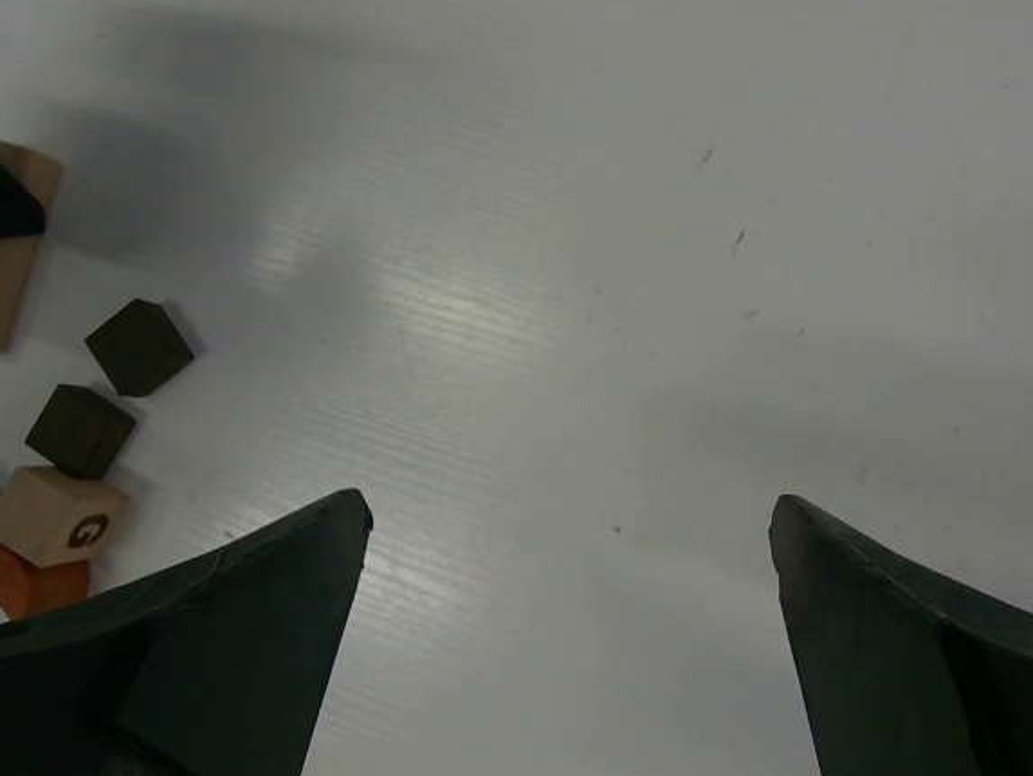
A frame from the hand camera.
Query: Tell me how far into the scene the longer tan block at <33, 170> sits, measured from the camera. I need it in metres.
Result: Around 0.298 m.
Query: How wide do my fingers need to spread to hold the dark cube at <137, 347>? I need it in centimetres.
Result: About 3.3 cm, judging by the image.
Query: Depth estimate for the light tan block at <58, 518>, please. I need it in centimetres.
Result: 27.3 cm, roughly.
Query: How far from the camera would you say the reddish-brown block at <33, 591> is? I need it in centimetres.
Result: Its depth is about 27.4 cm.
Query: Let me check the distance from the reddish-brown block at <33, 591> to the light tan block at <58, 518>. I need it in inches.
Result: Straight line: 1.2 in.
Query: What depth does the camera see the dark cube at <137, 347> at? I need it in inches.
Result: Around 11.3 in.
